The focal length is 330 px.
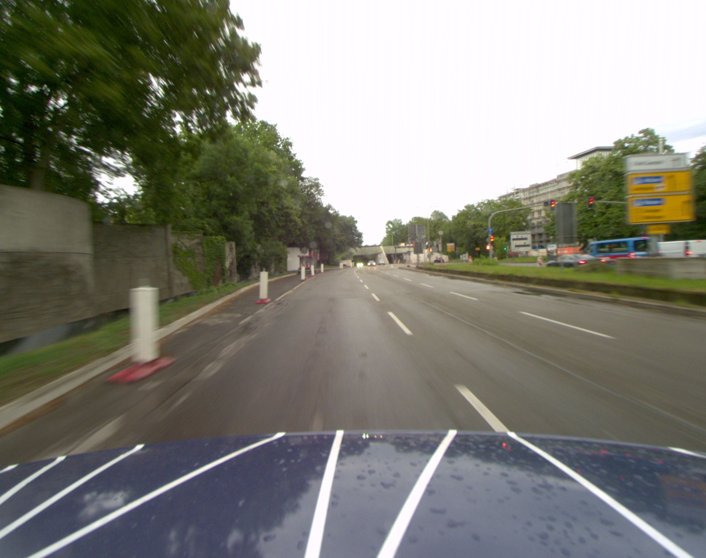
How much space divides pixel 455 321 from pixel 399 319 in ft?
5.05

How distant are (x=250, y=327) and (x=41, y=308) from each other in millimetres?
4923

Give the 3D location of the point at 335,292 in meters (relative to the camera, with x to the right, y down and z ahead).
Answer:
(-1.01, 0.71, 17.97)

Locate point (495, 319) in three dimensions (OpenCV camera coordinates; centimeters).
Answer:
(392, 110, 949)

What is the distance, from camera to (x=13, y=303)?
7.28 meters

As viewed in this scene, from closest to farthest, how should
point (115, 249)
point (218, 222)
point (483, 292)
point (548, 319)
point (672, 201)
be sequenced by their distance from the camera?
point (548, 319) < point (672, 201) < point (115, 249) < point (483, 292) < point (218, 222)

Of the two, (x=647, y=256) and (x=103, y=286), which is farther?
(x=647, y=256)

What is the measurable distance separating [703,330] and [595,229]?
173 feet

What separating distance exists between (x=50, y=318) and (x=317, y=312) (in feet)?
23.0

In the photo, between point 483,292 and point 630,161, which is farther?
point 483,292

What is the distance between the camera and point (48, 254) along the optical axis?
7955mm

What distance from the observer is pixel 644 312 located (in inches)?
380

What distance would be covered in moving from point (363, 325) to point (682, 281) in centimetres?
1083

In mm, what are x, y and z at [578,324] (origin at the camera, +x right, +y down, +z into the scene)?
(5556, 1105, 8554)

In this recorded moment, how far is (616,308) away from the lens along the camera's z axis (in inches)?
419

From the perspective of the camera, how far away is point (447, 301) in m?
13.3

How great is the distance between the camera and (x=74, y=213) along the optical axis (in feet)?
28.9

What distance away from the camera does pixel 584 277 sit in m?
14.9

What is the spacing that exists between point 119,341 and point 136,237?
9469mm

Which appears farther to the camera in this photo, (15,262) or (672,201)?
(672,201)

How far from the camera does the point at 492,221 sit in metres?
77.0

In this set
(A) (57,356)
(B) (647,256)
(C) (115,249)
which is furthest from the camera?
(B) (647,256)

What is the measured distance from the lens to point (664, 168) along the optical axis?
39.5ft
